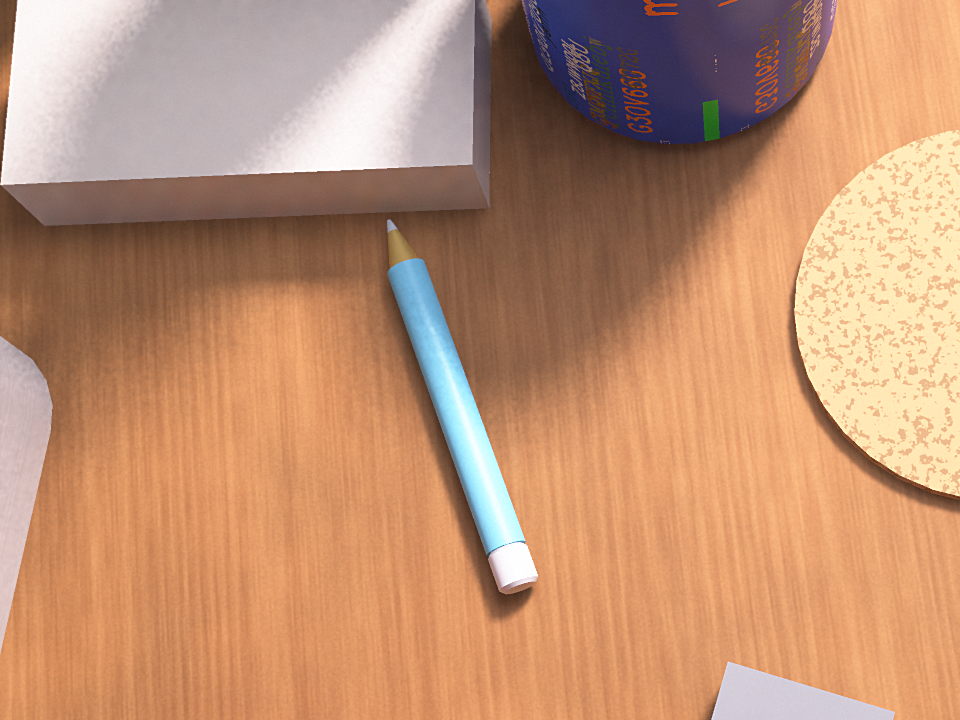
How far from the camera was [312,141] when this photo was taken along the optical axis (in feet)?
1.451

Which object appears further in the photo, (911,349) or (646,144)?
(646,144)

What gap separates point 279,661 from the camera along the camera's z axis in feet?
1.436

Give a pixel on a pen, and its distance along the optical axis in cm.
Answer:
(459, 418), 43.8 cm

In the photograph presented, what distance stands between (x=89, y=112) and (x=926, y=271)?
212mm

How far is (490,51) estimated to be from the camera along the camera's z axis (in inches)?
18.64

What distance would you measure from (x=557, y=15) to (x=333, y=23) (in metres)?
0.069

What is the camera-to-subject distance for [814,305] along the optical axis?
0.439 meters

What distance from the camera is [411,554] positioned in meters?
0.440

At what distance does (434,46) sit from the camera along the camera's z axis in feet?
1.459

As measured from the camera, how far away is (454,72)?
0.442m

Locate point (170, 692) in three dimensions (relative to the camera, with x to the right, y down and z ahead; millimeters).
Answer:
(-76, 81, 439)

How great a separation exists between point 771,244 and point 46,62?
19.0cm

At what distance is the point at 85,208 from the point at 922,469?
221 mm

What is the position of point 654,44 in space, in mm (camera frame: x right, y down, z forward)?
(39, -70, 400)

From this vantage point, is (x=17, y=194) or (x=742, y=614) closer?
(x=742, y=614)

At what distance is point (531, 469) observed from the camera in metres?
0.442
